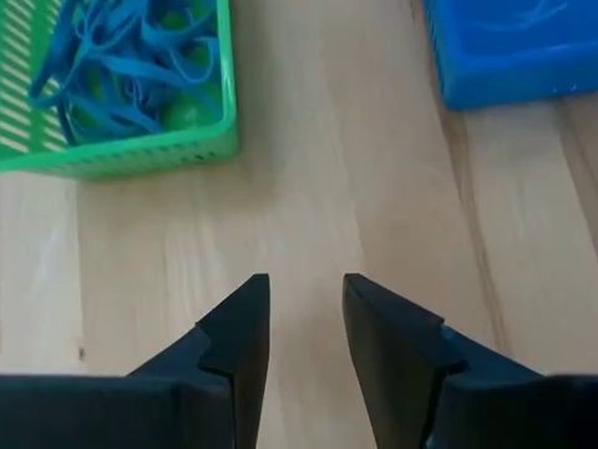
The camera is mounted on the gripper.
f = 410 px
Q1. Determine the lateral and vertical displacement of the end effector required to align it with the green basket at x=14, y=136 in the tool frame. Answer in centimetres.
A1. It's 12.5 centimetres left and 3.3 centimetres up in the gripper's frame.

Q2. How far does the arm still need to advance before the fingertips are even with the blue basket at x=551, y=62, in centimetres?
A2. 4.7 centimetres forward.

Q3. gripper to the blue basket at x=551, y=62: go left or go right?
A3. Easy: right.

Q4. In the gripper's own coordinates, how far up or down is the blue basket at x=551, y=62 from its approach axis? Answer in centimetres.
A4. In gripper coordinates, the vertical correction needed to align with the blue basket at x=551, y=62 is 6.2 centimetres up.

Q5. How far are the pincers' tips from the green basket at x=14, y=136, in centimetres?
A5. roughly 15.5 centimetres

